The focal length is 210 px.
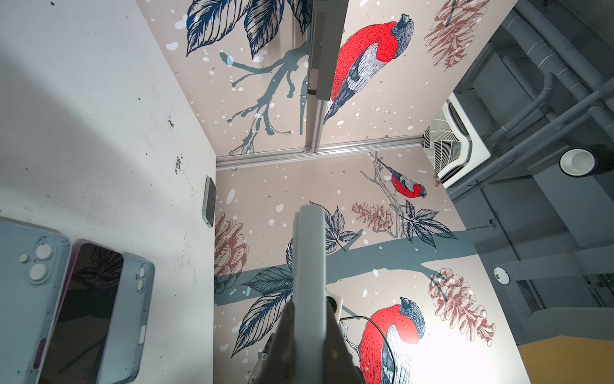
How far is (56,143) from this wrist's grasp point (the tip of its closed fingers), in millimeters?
322

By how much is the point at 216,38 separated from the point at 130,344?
0.594 metres

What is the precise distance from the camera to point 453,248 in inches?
31.51

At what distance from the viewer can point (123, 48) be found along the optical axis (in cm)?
37.0

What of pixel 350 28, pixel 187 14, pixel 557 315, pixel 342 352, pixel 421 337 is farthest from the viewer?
pixel 557 315

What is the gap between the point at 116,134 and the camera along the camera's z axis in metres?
0.331

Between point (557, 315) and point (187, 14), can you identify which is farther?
point (557, 315)

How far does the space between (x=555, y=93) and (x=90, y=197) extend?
97.75 inches

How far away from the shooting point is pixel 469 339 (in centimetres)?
69.2

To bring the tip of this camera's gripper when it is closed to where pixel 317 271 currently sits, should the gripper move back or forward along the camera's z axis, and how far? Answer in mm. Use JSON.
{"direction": "back", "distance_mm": 17}

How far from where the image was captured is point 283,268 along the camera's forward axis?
76.0 cm

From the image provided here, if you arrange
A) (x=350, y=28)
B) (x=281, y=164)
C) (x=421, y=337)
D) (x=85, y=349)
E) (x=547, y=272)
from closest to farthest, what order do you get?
1. (x=85, y=349)
2. (x=350, y=28)
3. (x=421, y=337)
4. (x=281, y=164)
5. (x=547, y=272)

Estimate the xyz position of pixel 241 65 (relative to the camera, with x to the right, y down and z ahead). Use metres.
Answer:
(-0.178, -0.317, 0.602)

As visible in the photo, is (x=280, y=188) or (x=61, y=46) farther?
(x=280, y=188)

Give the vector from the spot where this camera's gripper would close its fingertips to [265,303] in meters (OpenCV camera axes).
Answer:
(-0.133, 0.309, 0.622)

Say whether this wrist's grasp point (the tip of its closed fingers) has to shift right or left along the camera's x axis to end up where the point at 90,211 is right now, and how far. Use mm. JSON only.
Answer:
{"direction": "left", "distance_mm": 267}

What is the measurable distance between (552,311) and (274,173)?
85.31 inches

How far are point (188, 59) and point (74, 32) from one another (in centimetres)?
30.7

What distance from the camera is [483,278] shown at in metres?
0.761

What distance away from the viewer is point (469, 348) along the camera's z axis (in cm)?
68.3

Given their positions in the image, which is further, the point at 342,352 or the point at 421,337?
the point at 421,337

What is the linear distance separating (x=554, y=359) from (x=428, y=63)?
1632mm

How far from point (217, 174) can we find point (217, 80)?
15.46 inches

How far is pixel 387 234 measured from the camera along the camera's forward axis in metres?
0.819

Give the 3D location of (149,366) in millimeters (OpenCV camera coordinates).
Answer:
(-249, 267, 344)

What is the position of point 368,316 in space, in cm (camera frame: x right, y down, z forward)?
(20.6, 39.3, 70.6)

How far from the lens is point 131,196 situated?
1.140 ft
